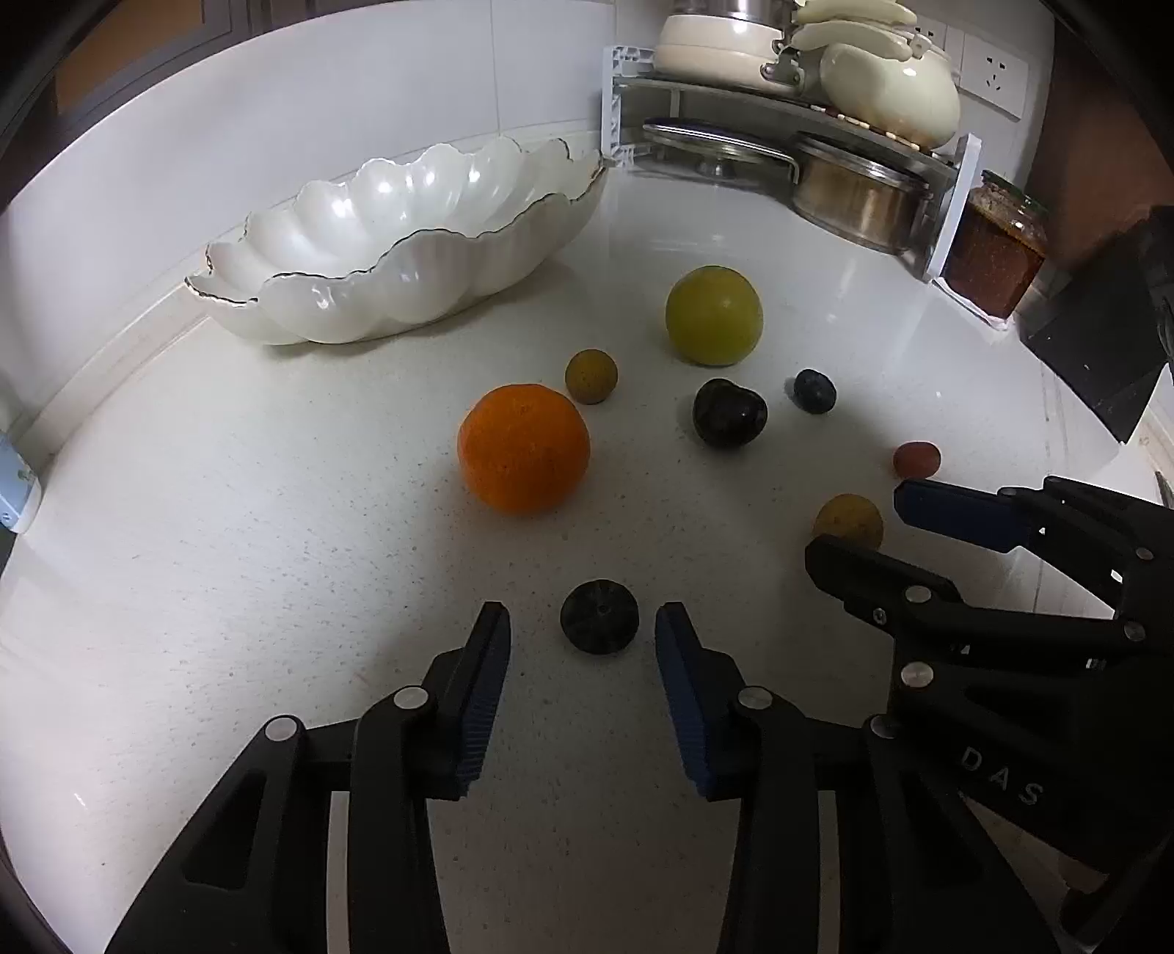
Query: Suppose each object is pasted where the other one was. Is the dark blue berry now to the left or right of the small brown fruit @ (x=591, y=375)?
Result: left
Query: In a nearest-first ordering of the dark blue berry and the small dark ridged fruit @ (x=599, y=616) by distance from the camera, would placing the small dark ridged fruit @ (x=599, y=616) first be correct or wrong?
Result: correct
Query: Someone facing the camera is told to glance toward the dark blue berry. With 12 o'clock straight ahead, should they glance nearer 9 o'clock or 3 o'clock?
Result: 9 o'clock
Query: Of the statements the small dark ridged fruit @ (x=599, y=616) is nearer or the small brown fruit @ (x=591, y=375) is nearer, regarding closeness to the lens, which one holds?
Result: the small dark ridged fruit is nearer
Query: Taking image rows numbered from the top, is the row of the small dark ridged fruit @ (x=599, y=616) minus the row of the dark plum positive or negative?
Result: positive
